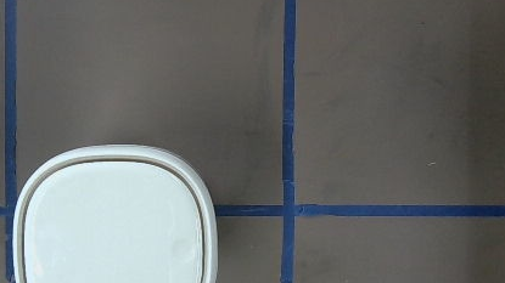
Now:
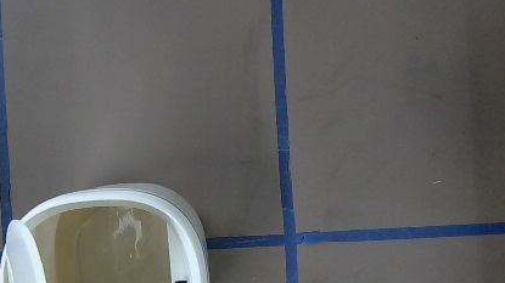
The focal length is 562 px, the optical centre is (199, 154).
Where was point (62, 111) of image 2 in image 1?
[73, 71]
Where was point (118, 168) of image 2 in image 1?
[125, 131]
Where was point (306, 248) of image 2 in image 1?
[303, 220]
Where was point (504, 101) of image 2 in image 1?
[501, 89]
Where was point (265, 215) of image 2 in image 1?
[266, 186]
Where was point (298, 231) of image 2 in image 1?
[297, 203]
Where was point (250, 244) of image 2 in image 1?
[249, 213]
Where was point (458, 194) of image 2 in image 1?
[451, 176]
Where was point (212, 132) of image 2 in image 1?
[219, 102]
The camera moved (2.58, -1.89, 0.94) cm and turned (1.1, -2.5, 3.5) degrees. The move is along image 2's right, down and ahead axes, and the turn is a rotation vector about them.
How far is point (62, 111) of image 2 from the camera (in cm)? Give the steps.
In image 1: (73, 71)
Lens distortion: small
With the camera's turn undone = (73, 71) rotated by (-1.1, 2.5, -3.5) degrees = (94, 90)
Disparity in x = 94 - 62 = 32 px
Pixels from centre = 94 - 199 = -105 px
Depth = (focal length · move right - pixels from centre · move ahead) / disparity = (562 · 2.58 - (-105) · 0.94) / 32 = (1449.96 - (-98.7)) / 32 = 1548.66 / 32 = 48.4 cm
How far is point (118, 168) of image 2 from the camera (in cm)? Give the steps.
In image 1: (125, 131)
Lens distortion: small
With the camera's turn undone = (125, 131) rotated by (-1.1, 2.5, -3.5) degrees = (149, 146)
Disparity in x = 149 - 118 = 31 px
Pixels from centre = 149 - 199 = -50 px
Depth = (focal length · move right - pixels from centre · move ahead) / disparity = (562 · 2.58 - (-50) · 0.94) / 31 = (1449.96 - (-47)) / 31 = 1496.96 / 31 = 48.3 cm
